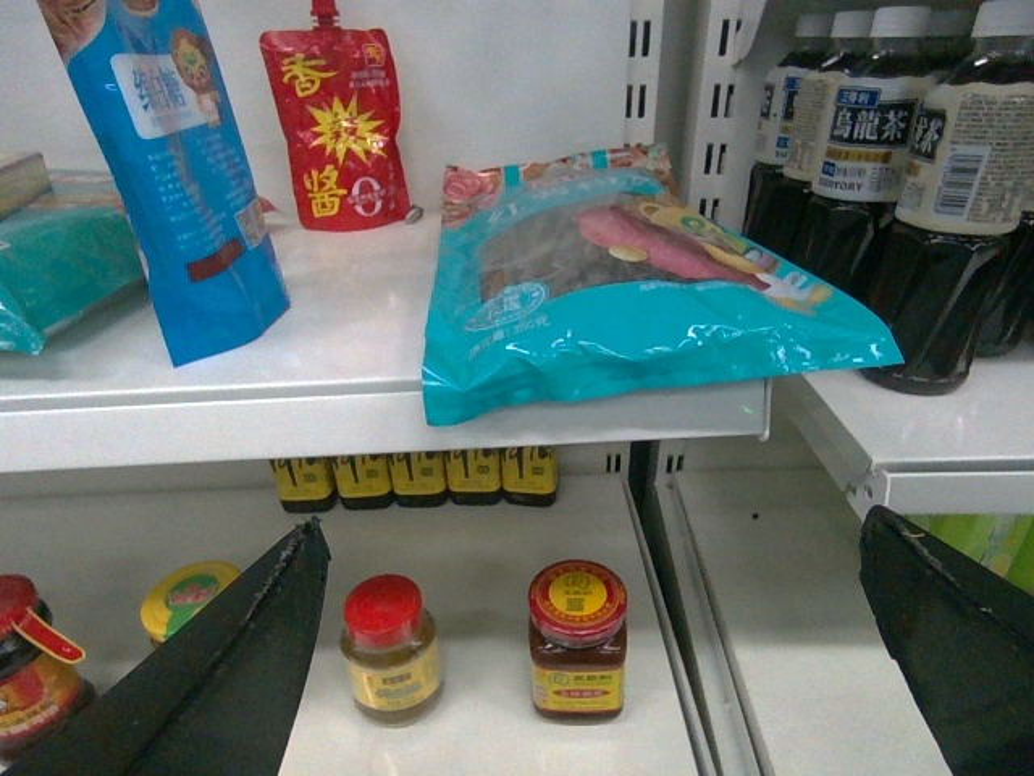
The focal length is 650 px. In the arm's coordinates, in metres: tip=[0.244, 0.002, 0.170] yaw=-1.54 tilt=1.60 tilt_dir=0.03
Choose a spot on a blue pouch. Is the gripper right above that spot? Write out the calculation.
Blue pouch: at (172, 164)
Going straight down, the gripper lands: below the image
Offset right in the image ≈ -0.169 m
Offset up in the image ≈ 0.234 m
Image right, in the arm's axes = (cos(yaw), sin(yaw)) = (cos(-1.54), sin(-1.54)) = (0.031, -1.000)
Image up, in the arm's axes = (-sin(yaw), cos(yaw)) = (1.000, 0.031)
Move = offset right * image right + offset up * image up = -0.169 * (0.031, -1.000) + 0.234 * (1.000, 0.031) = (0.229, 0.176) m
Target = tip + move = (0.244, 0.002) + (0.229, 0.176) = (0.473, 0.178) m
Distance to move = sqrt(0.229^2 + 0.176^2) = 0.289 m
Lined up (within 0.02 m)? 0.289 >= 0.02, so no
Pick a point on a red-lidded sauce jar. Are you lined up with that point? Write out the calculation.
Red-lidded sauce jar: at (579, 639)
Going straight down, the gripper lands: below the image
Offset right in the image ≈ 0.022 m
Offset up in the image ≈ 0.228 m
Image right, in the arm's axes = (cos(yaw), sin(yaw)) = (cos(-1.54), sin(-1.54)) = (0.031, -1.000)
Image up, in the arm's axes = (-sin(yaw), cos(yaw)) = (1.000, 0.031)
Move = offset right * image right + offset up * image up = 0.022 * (0.031, -1.000) + 0.228 * (1.000, 0.031) = (0.229, -0.015) m
Target = tip + move = (0.244, 0.002) + (0.229, -0.015) = (0.473, -0.013) m
Distance to move = sqrt(0.229^2 + (-0.015)^2) = 0.229 m
Lined up (within 0.02 m)? 0.229 >= 0.02, so no
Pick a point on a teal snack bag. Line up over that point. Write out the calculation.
Teal snack bag: at (629, 298)
Going straight down, the gripper lands: below the image
Offset right in the image ≈ 0.037 m
Offset up in the image ≈ 0.201 m
Image right, in the arm's axes = (cos(yaw), sin(yaw)) = (cos(-1.54), sin(-1.54)) = (0.031, -1.000)
Image up, in the arm's axes = (-sin(yaw), cos(yaw)) = (1.000, 0.031)
Move = offset right * image right + offset up * image up = 0.037 * (0.031, -1.000) + 0.201 * (1.000, 0.031) = (0.202, -0.031) m
Target = tip + move = (0.244, 0.002) + (0.202, -0.031) = (0.446, -0.029) m
Distance to move = sqrt(0.202^2 + (-0.031)^2) = 0.204 m
Lined up before the move (within 0.02 m)? 0.204 >= 0.02, so no
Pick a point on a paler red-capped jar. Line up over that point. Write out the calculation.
Paler red-capped jar: at (386, 645)
Going straight down, the gripper lands: below the image
Offset right in the image ≈ -0.109 m
Offset up in the image ≈ 0.232 m
Image right, in the arm's axes = (cos(yaw), sin(yaw)) = (cos(-1.54), sin(-1.54)) = (0.031, -1.000)
Image up, in the arm's axes = (-sin(yaw), cos(yaw)) = (1.000, 0.031)
Move = offset right * image right + offset up * image up = -0.109 * (0.031, -1.000) + 0.232 * (1.000, 0.031) = (0.229, 0.116) m
Target = tip + move = (0.244, 0.002) + (0.229, 0.116) = (0.473, 0.118) m
Distance to move = sqrt(0.229^2 + 0.116^2) = 0.257 m
Lined up before the move (within 0.02 m)? 0.257 >= 0.02, so no
